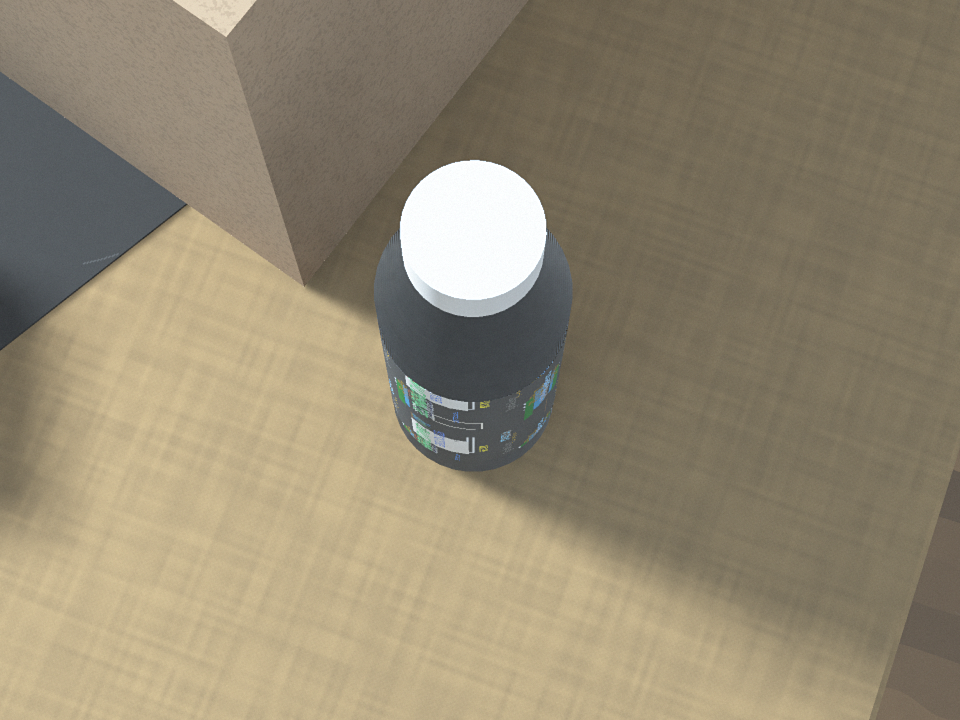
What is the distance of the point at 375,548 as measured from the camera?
0.505 m

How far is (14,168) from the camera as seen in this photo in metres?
0.531

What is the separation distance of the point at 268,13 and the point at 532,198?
0.214 ft

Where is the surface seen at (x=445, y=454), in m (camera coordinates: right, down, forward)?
(-0.009, 0.025, 0.493)

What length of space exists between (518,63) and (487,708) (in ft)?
0.615

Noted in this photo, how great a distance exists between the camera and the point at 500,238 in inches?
14.78

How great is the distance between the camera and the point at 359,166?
49.6cm

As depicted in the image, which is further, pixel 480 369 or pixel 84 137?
pixel 84 137

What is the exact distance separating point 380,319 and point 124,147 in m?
0.137

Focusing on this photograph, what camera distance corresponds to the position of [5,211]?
52.8 centimetres

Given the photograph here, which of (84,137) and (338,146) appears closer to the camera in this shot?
(338,146)

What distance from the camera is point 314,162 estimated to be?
1.503ft

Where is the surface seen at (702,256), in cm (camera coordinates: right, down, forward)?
(6.4, -3.0, 52.6)

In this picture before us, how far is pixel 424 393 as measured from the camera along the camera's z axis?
43.2 cm

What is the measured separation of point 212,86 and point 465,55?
0.138 meters

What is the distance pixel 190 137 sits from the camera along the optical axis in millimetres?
452

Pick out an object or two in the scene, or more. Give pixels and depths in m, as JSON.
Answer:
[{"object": "bottle", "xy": [473, 316], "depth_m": 0.385}]
